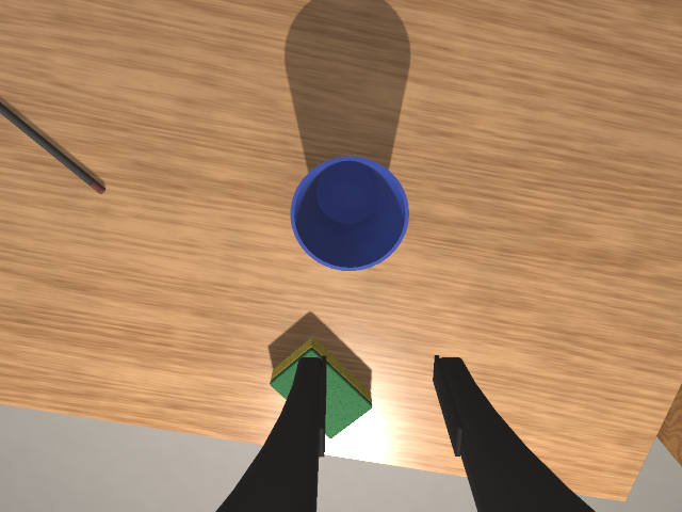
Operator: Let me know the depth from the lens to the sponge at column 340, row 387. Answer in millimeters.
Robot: 531 millimeters from the camera.
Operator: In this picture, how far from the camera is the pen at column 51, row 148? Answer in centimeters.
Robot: About 47.1 centimeters from the camera.
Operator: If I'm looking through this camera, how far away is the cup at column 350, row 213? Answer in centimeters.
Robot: Somewhere near 49.4 centimeters.
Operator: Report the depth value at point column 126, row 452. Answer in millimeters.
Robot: It's roughly 1614 millimeters from the lens.
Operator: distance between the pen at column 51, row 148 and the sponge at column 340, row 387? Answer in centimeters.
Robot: Estimated: 33.9 centimeters.
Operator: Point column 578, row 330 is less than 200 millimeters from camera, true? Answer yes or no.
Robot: No
